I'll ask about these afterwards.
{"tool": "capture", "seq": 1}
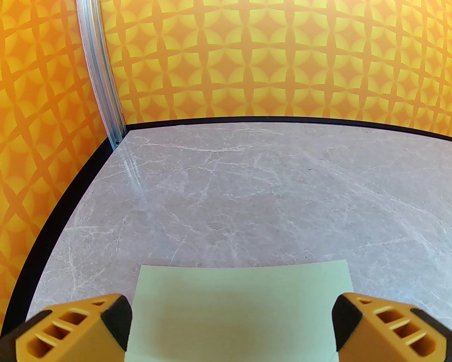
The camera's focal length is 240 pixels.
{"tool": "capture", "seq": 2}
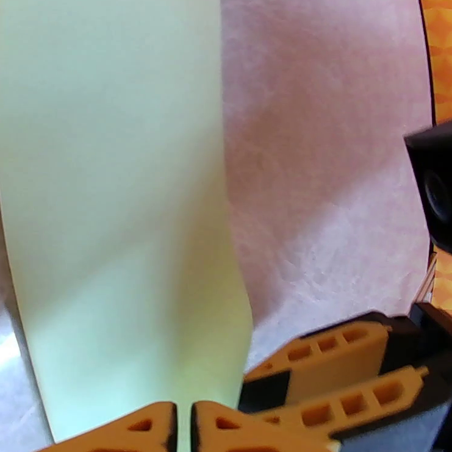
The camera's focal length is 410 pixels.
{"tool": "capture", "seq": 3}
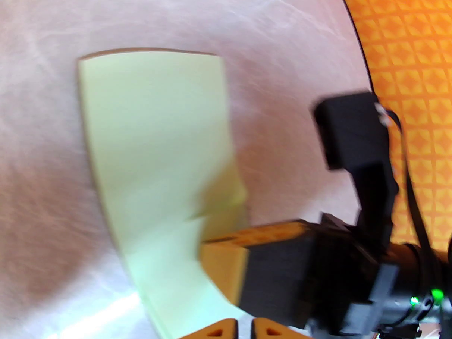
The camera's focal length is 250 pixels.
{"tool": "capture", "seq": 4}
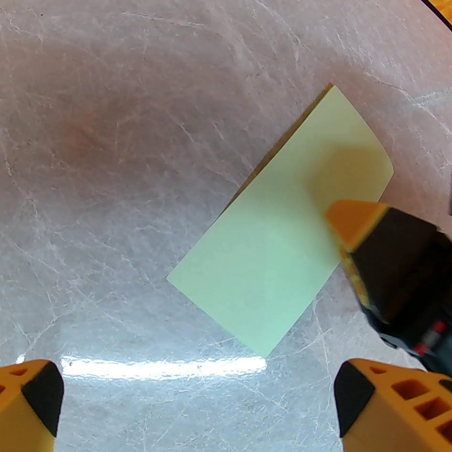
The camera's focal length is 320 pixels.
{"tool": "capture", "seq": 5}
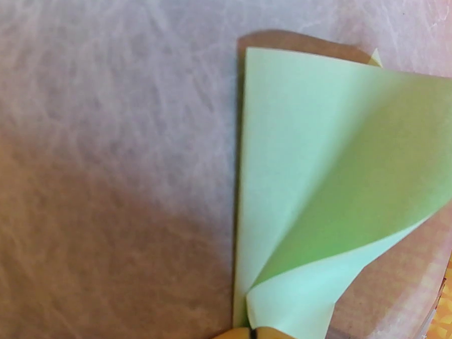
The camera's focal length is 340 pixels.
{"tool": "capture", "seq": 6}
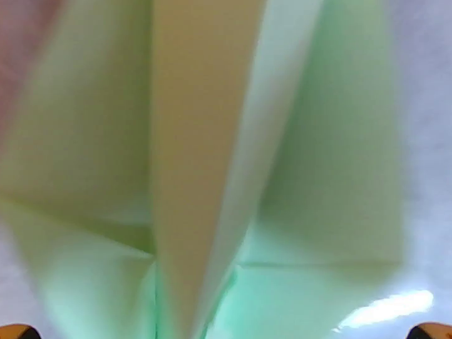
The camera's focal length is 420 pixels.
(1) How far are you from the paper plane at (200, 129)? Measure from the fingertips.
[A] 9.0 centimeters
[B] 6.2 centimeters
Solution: B
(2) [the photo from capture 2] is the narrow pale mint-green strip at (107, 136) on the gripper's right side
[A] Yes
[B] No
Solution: B
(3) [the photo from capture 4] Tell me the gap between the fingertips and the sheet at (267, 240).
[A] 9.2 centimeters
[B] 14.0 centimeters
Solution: B
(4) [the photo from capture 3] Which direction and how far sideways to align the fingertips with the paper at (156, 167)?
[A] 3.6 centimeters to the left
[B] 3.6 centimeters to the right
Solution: A
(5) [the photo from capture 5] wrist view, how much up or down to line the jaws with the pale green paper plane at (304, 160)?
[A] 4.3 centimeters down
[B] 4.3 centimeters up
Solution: B
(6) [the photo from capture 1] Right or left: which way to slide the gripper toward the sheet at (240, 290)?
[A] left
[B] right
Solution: B
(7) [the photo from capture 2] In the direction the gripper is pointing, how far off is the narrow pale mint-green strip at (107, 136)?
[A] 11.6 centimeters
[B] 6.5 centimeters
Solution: B
